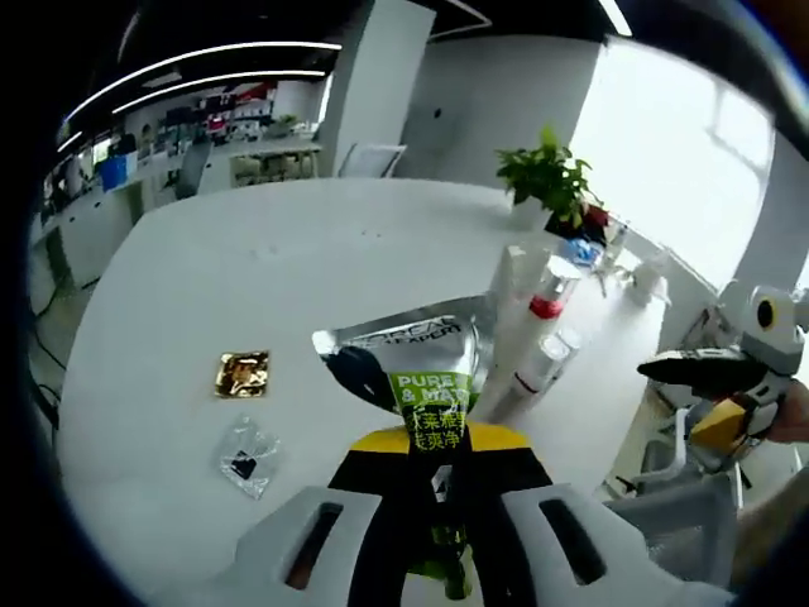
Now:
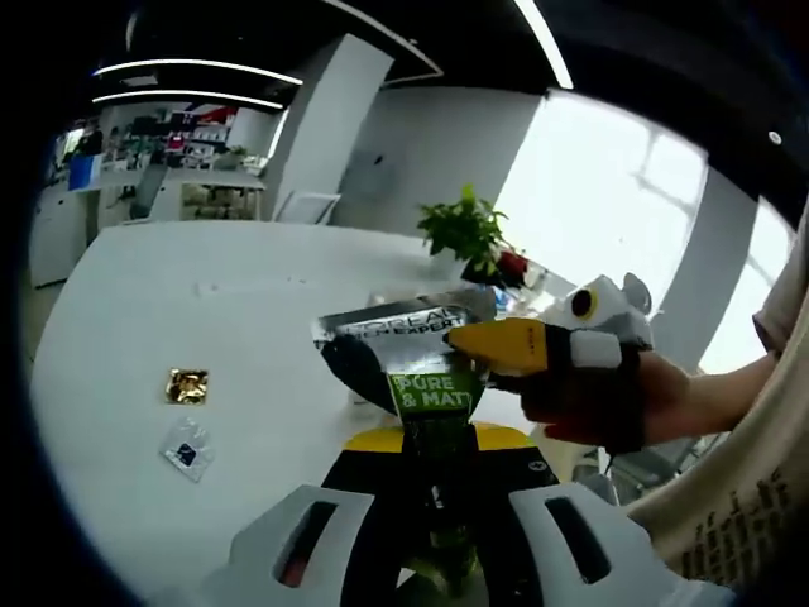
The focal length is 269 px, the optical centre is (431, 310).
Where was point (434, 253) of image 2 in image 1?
[517, 203]
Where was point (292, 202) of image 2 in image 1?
[355, 155]
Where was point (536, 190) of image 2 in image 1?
[608, 140]
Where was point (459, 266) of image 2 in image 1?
[544, 217]
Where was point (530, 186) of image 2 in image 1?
[601, 136]
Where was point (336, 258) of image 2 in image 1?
[411, 210]
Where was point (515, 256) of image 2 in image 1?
[596, 208]
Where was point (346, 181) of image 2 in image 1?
[407, 134]
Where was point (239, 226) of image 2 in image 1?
[296, 187]
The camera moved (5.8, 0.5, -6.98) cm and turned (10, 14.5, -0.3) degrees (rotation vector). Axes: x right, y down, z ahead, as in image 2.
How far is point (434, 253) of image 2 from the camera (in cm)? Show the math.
Same point in image 1: (517, 203)
Lens distortion: too large to triangulate
Depth ≈ 96.8 cm
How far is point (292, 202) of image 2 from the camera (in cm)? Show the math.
Same point in image 1: (355, 155)
Lens distortion: too large to triangulate
Depth ≈ 100.8 cm
